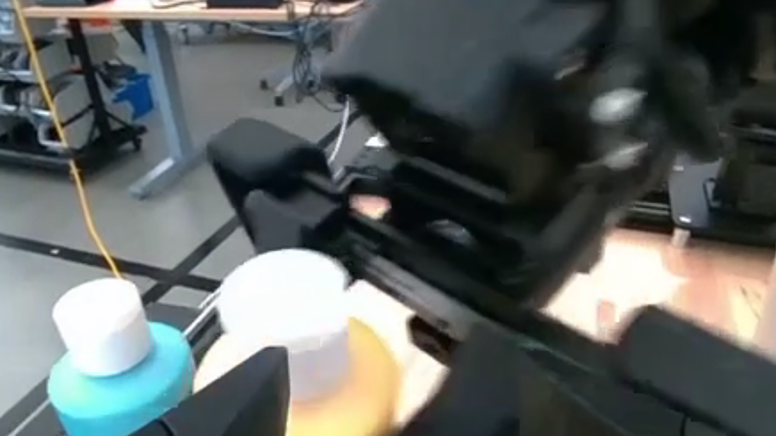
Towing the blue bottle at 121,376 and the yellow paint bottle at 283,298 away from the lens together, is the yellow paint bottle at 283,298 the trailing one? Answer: Yes.
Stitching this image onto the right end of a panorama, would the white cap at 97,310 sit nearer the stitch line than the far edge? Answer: Yes.
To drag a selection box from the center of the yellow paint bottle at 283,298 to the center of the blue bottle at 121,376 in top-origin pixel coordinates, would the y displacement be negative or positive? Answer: Positive.
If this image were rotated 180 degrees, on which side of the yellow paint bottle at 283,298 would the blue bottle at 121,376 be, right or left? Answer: Right.
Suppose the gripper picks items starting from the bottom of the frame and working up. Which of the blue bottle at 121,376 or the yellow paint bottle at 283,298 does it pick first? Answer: The blue bottle.
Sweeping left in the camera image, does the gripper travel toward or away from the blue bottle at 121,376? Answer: Toward.
